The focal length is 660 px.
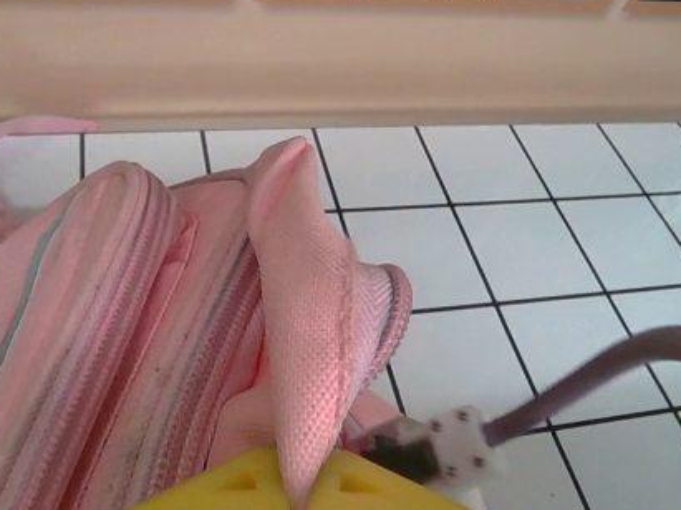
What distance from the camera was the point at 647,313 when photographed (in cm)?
53.6

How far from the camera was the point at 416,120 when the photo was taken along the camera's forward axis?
0.645 m

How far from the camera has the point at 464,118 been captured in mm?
663

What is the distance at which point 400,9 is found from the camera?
56.1 centimetres

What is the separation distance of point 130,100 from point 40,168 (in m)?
0.108

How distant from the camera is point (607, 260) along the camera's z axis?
1.849ft

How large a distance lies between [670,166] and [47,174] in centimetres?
57.6

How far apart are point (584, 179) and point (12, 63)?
0.509 m

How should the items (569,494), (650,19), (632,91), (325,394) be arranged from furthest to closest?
1. (632,91)
2. (650,19)
3. (569,494)
4. (325,394)

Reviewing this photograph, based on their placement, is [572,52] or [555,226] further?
[572,52]

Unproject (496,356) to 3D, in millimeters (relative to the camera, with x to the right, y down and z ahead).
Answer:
(111, 73, 480)

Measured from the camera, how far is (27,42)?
49.3cm

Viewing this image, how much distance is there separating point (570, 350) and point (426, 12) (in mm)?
305

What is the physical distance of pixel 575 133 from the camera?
663 millimetres

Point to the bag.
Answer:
(12,340)

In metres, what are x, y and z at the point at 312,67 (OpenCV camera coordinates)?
(-0.026, -0.169, 0.586)

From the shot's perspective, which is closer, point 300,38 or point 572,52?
point 300,38

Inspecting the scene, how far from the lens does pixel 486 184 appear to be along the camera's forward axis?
1.935ft
